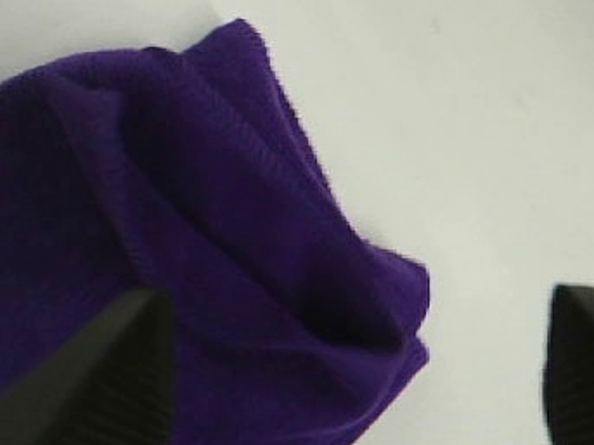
**Question:** Looking at this photo, what's the depth of pixel (12, 267), in inches?
**Answer:** ~8.8 in.

**Question:** Can you tell how far pixel (198, 295) is from the camera, in inches?
**Answer:** ~9.3 in.

**Question:** I want to know how far pixel (59, 373) is from the camera. (in inches)
**Answer:** ~3.8 in.

**Question:** What is the distance between the camera and pixel (295, 305), in inches?
**Answer:** ~9.5 in.

**Question:** Say whether pixel (544, 232) is located less than 20 in from the camera that shot this.
**Answer:** Yes.

**Question:** Where along the depth axis is pixel (347, 16), counting from the camera, in inches?
**Answer:** ~10.7 in.

**Question:** What's the z-distance of pixel (300, 440) from the camera, in inches?
**Answer:** ~9.4 in.

**Question:** Measure pixel (300, 440) to pixel (12, 267), straight line. (in inches)
**Answer:** ~3.4 in.

